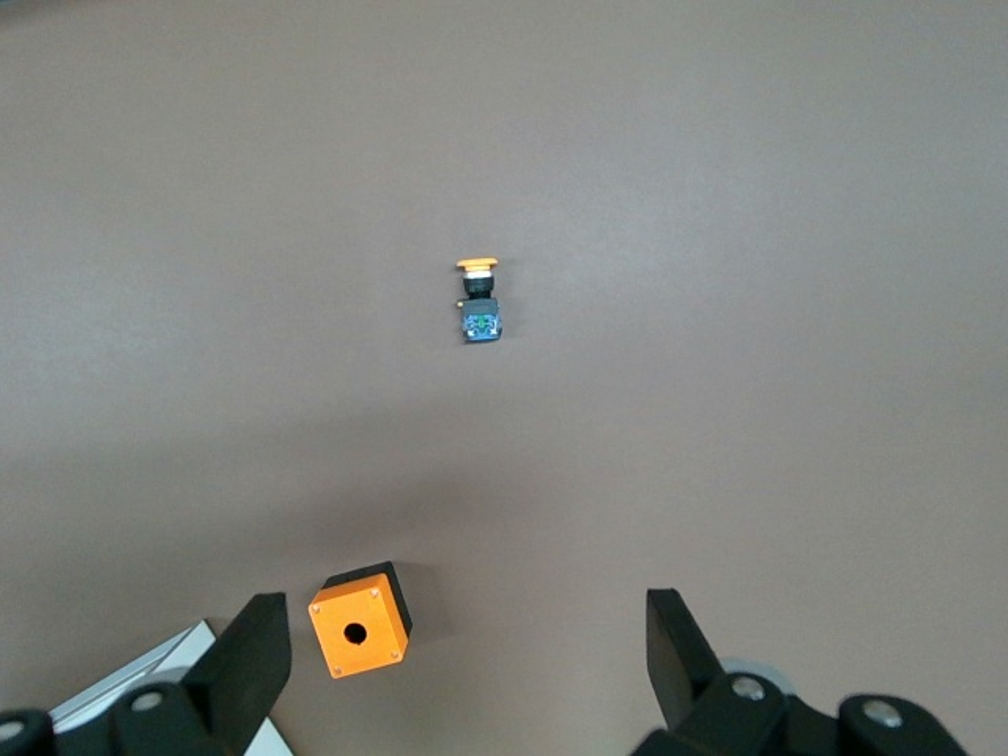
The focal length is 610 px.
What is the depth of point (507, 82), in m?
0.574
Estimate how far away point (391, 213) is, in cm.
59.0
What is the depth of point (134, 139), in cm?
58.5
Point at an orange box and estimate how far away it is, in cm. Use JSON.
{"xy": [358, 613], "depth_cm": 57.2}
